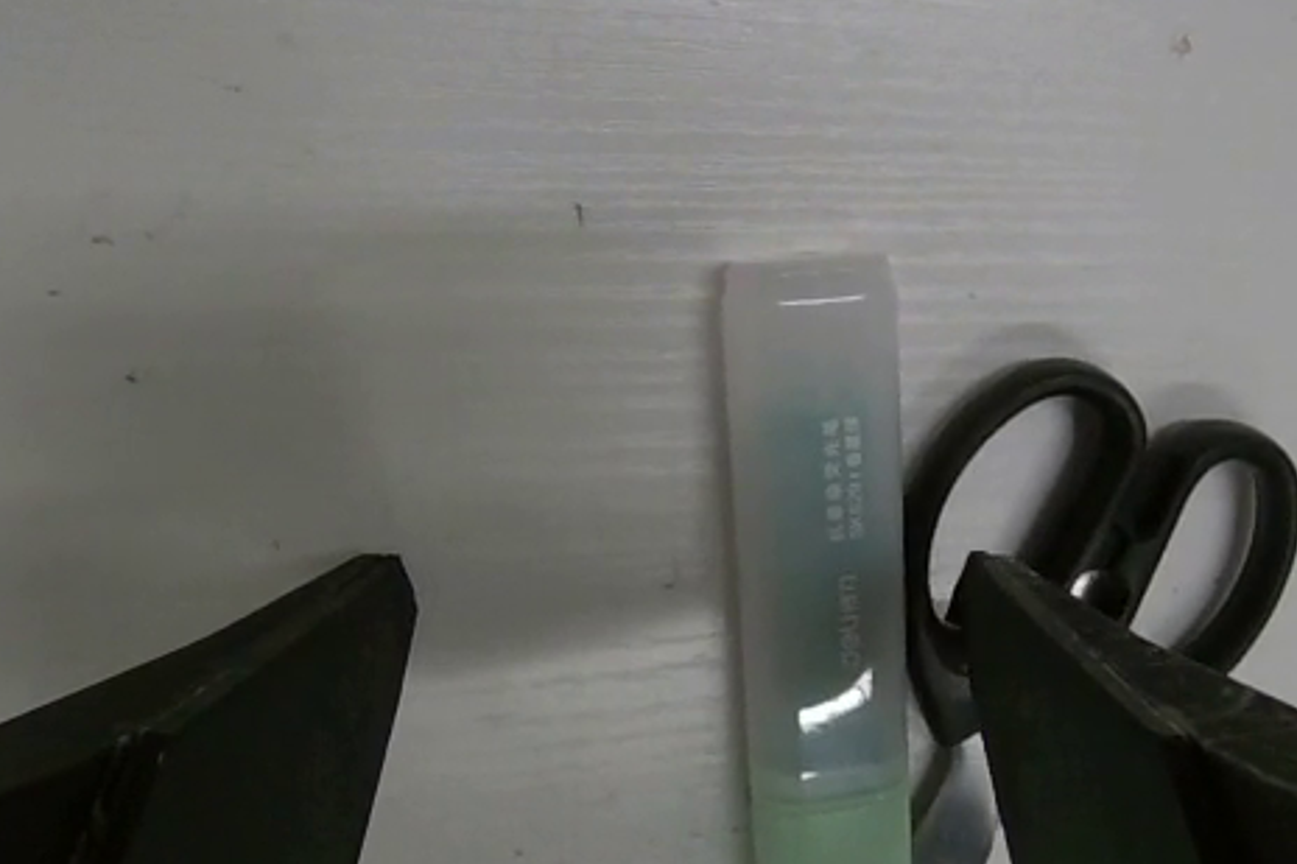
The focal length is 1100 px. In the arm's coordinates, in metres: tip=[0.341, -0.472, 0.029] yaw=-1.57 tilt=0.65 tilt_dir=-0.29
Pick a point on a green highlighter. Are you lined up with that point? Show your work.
Green highlighter: at (812, 320)
Spot straight below the gripper: (668, 549)
Offset right in the image ≈ 0.019 m
Offset up in the image ≈ 0.033 m
Image right, in the arm's axes = (cos(yaw), sin(yaw)) = (cos(-1.57), sin(-1.57)) = (0.001, -1.000)
Image up, in the arm's axes = (-sin(yaw), cos(yaw)) = (1.000, 0.001)
Move = offset right × image right + offset up × image up = 0.019 × (0.001, -1.000) + 0.033 × (1.000, 0.001) = (0.033, -0.019) m
Target = tip + move = (0.341, -0.472) + (0.033, -0.019) = (0.374, -0.491) m
Length of the move = √(0.033² + (-0.019)²) = 0.038 m
Lined up (within 0.02 m)? 0.038 ≥ 0.02, so no
